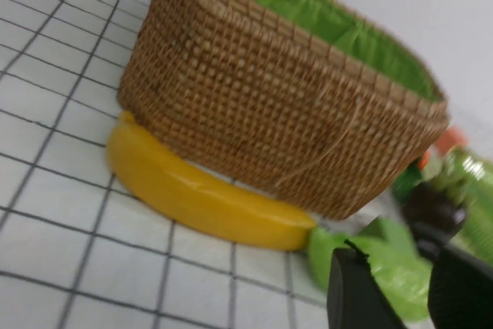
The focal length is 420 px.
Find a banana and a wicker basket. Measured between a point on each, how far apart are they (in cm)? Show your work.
Banana: at (199, 199), depth ≈ 27.2 cm
Wicker basket: at (260, 106), depth ≈ 29.9 cm
Difference in the image plane ≈ 7.7 cm
Depth difference = 29.9 − 27.2 = 2.7 cm
Straight-line distance = √(difference in the image plane² + depth difference²) = √(7.7² + 2.7²) = 8.2 cm
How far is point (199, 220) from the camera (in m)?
0.280
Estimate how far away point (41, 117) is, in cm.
30.1
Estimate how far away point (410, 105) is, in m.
0.303
